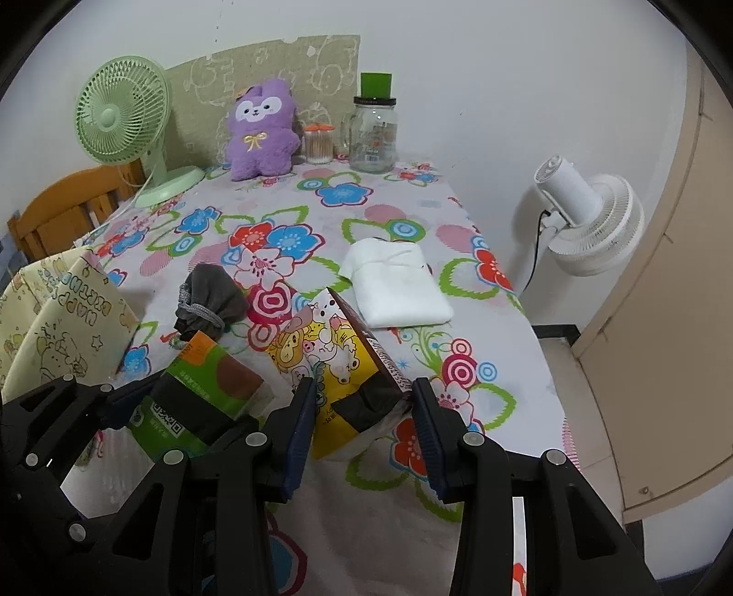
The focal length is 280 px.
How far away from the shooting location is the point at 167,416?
0.105 meters

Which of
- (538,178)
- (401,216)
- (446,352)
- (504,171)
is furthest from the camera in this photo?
(504,171)

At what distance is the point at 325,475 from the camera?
0.144m

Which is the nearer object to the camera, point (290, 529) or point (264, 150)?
point (290, 529)

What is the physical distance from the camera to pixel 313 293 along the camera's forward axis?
0.244 m

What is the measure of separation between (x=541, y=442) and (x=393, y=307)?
14.9cm

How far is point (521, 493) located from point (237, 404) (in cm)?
12.1

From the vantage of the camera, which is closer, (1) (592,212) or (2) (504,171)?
(1) (592,212)

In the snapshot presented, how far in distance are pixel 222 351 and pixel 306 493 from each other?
9.3cm

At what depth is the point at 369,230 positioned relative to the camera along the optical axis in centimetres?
31.7

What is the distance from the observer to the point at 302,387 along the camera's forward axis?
0.358 ft

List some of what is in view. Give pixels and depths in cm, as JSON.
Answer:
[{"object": "green pack", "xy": [201, 390], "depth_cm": 11.8}, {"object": "folded white cloth", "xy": [394, 284], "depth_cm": 22.1}, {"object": "white fan", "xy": [586, 215], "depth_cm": 44.4}, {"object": "yellow cartoon-print tissue pack", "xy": [334, 361], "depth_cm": 12.3}]

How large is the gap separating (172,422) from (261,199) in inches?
14.17

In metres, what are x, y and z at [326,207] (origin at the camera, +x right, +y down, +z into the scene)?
(-0.050, -0.142, 0.355)

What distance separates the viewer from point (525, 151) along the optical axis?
0.525 m

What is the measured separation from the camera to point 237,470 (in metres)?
0.063

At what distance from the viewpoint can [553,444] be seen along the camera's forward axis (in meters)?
0.152

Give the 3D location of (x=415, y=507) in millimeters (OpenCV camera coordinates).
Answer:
(29, 110, 131)
